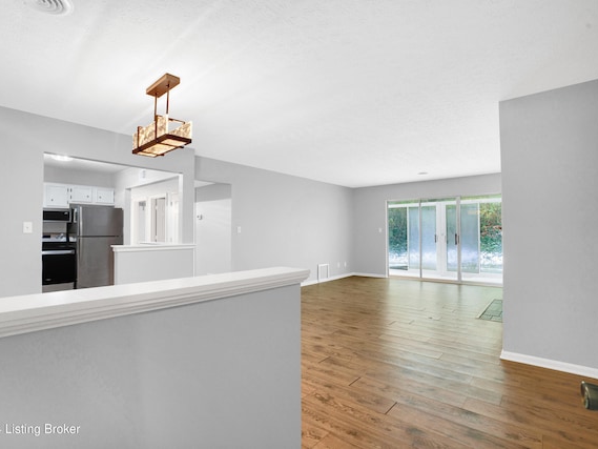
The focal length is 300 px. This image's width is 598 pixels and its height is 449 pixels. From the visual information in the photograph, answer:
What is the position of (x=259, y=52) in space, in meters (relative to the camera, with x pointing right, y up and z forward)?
(-0.28, 1.20, 2.12)

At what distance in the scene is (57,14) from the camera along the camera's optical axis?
1.75 m

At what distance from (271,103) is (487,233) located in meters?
6.29

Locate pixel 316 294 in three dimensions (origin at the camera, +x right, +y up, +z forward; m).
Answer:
(0.35, -1.36, 5.86)

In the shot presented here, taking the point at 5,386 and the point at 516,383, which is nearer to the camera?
the point at 5,386

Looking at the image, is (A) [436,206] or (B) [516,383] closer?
(B) [516,383]

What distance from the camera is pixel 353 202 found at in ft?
28.5

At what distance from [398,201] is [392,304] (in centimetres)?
377

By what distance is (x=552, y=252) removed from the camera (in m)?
2.59

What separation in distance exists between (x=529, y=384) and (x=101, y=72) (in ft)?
13.5

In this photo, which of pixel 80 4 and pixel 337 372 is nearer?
pixel 80 4

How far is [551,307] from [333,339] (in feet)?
6.58

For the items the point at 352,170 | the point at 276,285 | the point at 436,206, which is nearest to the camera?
the point at 276,285

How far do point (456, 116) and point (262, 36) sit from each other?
2376mm

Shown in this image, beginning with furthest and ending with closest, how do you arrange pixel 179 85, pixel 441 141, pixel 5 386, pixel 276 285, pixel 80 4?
pixel 441 141, pixel 179 85, pixel 80 4, pixel 276 285, pixel 5 386

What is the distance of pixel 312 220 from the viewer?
23.9 ft

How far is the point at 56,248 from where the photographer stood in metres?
5.74

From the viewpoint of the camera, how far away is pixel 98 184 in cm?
671

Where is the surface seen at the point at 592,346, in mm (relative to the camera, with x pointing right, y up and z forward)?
(2341, -973, 2422)

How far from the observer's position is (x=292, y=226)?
266 inches

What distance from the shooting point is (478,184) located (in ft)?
22.3

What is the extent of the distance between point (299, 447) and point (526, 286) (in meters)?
2.43

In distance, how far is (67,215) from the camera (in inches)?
230
